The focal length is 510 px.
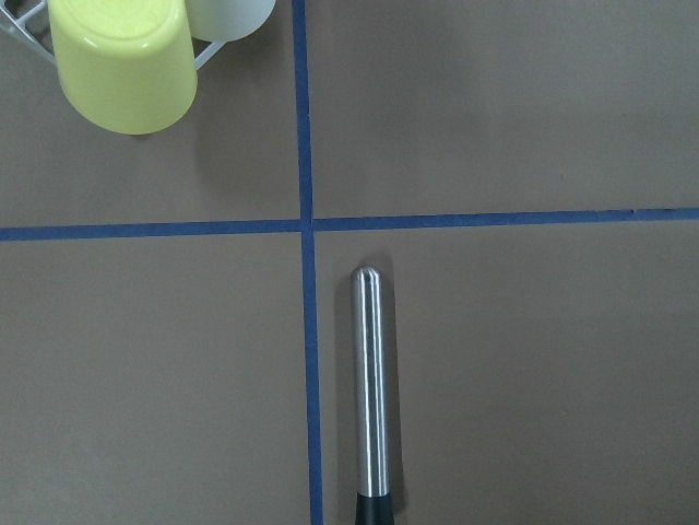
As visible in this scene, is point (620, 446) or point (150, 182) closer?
point (150, 182)

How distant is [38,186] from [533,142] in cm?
37.6

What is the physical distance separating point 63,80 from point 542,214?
0.340m

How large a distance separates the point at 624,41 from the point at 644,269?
0.608 ft

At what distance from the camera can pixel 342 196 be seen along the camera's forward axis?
391mm

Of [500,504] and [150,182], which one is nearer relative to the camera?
[150,182]

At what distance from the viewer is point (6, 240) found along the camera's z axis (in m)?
0.369

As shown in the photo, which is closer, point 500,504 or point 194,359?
point 194,359

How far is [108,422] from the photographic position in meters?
0.381

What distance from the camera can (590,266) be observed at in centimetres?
41.2

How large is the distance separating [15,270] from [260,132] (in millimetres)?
206

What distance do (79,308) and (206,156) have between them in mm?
147

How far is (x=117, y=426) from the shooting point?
38.2 cm

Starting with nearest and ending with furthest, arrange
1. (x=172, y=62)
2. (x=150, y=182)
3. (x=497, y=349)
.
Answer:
(x=172, y=62) → (x=150, y=182) → (x=497, y=349)

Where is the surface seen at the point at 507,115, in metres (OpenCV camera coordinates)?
(0.124, -0.118, 0.401)

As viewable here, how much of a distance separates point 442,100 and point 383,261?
0.134m

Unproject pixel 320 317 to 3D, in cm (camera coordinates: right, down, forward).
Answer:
(-2.3, 4.0, 39.4)

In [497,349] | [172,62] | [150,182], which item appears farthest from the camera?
[497,349]

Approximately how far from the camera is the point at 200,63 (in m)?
0.370

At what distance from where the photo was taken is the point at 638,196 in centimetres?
41.3

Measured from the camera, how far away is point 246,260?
1.267 ft

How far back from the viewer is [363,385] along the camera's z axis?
0.394m

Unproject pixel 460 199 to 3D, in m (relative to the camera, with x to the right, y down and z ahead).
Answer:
(0.087, -0.052, 0.400)
